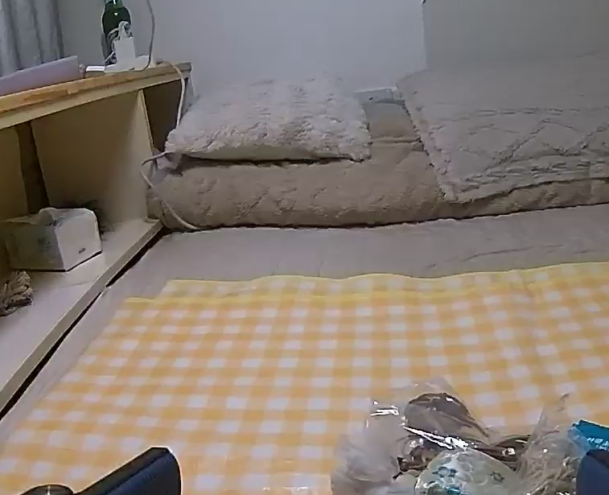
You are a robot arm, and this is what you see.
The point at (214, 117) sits 1125 mm from the camera.
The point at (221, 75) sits 1422 mm from the camera.
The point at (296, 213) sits 1072 mm from the camera.
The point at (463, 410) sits 494 mm from the camera.
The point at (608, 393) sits 490 mm from the camera.
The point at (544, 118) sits 1077 mm from the camera.
